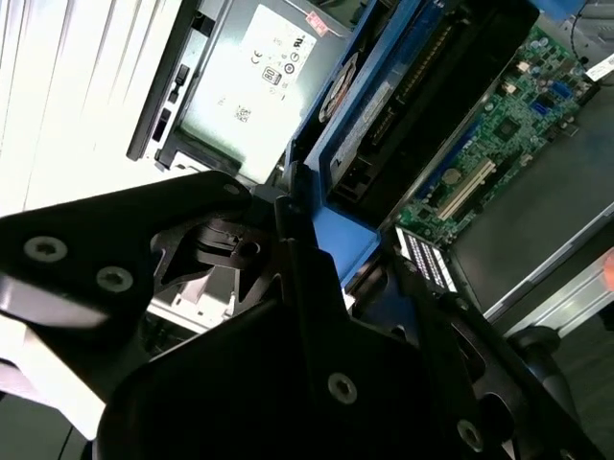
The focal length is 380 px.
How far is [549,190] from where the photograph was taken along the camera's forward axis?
0.369 m

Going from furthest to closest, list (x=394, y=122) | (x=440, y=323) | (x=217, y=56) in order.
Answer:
(x=217, y=56)
(x=394, y=122)
(x=440, y=323)

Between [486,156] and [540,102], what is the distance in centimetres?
7.3

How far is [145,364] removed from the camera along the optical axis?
0.208ft

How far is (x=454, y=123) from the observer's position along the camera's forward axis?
0.120 metres

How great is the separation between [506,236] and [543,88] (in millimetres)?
154

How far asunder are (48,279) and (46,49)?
463 mm

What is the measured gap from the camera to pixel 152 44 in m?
0.243

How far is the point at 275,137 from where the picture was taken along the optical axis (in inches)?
11.11

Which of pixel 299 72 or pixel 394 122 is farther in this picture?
pixel 299 72

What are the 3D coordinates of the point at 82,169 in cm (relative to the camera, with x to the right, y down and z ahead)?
(-28.4, -7.5, 47.7)

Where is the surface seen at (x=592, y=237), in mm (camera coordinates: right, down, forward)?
(226, 7, 296)

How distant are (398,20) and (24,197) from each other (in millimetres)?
556

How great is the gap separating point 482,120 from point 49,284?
431 millimetres

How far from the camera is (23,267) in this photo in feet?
0.205

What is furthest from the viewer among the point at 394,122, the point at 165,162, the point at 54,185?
the point at 54,185

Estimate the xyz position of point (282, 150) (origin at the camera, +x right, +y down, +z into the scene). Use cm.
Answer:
(-1.8, -5.8, 28.7)

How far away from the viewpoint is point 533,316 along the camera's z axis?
0.559 meters

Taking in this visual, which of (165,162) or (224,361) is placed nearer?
(224,361)

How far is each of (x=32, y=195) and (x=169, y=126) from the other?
0.354 metres

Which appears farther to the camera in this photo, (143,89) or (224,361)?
(143,89)

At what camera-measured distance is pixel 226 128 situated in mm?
281

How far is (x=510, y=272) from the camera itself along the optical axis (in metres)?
0.350
